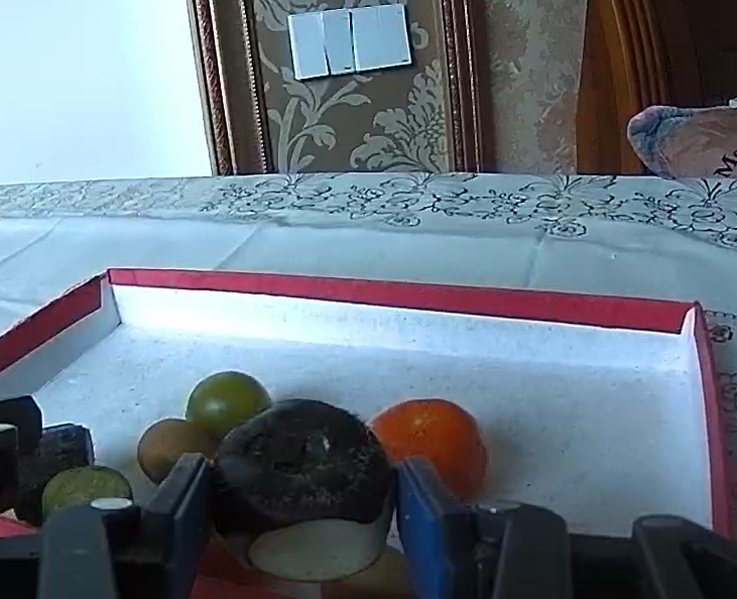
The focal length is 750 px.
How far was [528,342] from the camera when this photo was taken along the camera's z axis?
0.340 m

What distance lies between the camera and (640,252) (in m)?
0.458

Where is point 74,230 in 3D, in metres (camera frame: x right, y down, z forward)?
(-0.251, -0.059, 0.606)

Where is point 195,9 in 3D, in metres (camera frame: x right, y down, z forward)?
(-0.215, -0.368, 0.885)

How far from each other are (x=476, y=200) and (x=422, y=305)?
0.830ft

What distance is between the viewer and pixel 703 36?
3.871 feet

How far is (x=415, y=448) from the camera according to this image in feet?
0.808

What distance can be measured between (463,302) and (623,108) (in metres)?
0.927

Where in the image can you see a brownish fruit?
[171, 445]

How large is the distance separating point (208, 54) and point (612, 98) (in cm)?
65.6

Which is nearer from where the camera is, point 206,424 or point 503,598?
point 503,598

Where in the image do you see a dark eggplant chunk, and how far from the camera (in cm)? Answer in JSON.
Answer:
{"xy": [305, 480], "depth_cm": 13.3}

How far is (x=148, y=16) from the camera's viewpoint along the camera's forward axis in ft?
2.986

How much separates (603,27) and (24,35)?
878mm

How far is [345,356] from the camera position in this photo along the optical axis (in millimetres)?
364

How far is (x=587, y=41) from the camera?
117.2cm

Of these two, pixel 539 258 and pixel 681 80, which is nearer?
pixel 539 258

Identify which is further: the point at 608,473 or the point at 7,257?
the point at 7,257

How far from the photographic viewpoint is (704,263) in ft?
1.434
